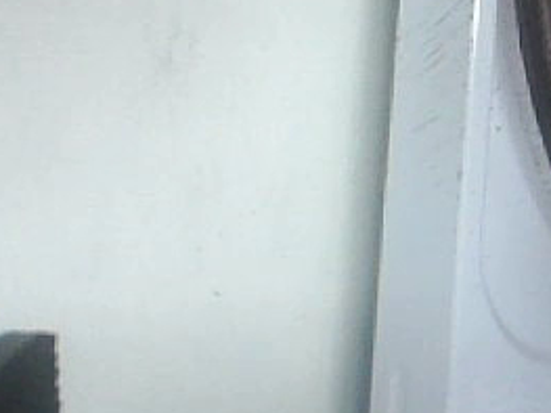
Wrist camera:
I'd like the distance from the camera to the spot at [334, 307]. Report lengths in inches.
11.2in

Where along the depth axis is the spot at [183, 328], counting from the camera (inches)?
10.3in

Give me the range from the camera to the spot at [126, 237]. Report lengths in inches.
9.9in

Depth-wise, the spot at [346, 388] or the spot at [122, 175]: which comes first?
the spot at [122, 175]

